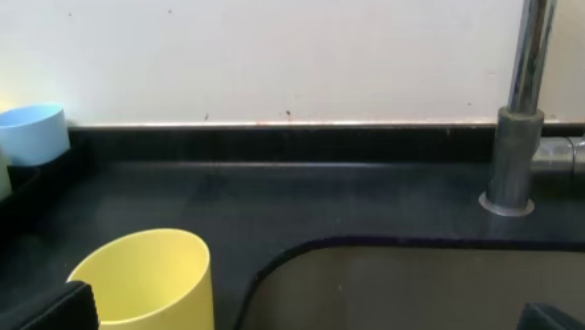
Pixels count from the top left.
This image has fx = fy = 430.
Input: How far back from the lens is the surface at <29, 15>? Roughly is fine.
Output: I'd estimate 49 cm.
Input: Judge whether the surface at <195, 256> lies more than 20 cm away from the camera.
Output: yes
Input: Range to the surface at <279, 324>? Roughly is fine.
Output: The camera is 34 cm from the surface at <279, 324>.
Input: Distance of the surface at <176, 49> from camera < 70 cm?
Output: yes
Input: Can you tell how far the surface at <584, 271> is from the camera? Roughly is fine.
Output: Maybe 34 cm.
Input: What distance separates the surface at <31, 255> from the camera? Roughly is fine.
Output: 40 cm or so.
